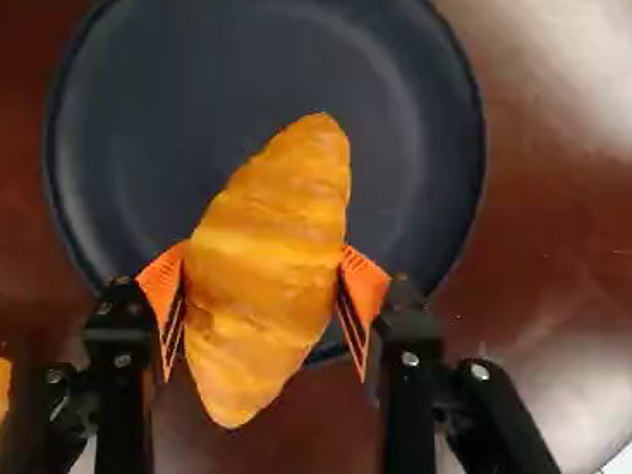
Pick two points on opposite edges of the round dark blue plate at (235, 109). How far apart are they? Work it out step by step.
True span ≈ 24.9 cm
Endpoints: (47, 109), (480, 109)
Span in the image = 480 - 47 = 433 px
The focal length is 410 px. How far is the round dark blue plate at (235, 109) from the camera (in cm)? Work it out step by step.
Distance = focal length · true span / span in the image = 410 · 24.9 / 433 = 23.6 cm
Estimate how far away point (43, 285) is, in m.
0.260
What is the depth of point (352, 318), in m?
0.152
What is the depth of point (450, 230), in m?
0.247
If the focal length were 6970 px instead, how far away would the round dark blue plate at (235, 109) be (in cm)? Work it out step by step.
Distance = focal length · true span / span in the image = 6970 · 24.9 / 433 = 400.8 cm
